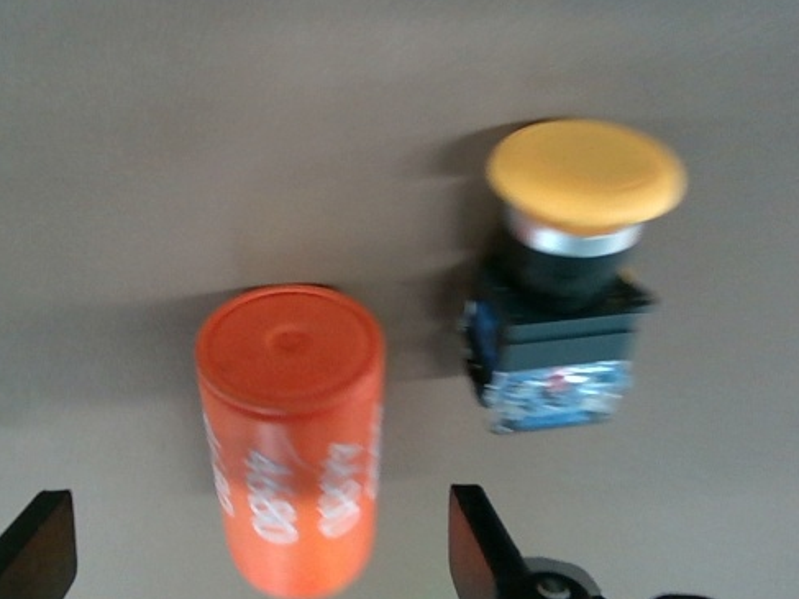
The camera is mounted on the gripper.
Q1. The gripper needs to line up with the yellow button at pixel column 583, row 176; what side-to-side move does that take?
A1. Right by 70 millimeters

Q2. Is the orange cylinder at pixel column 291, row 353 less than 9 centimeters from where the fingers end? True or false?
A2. True

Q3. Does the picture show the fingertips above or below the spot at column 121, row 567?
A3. Above

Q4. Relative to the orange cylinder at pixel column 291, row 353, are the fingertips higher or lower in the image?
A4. Lower

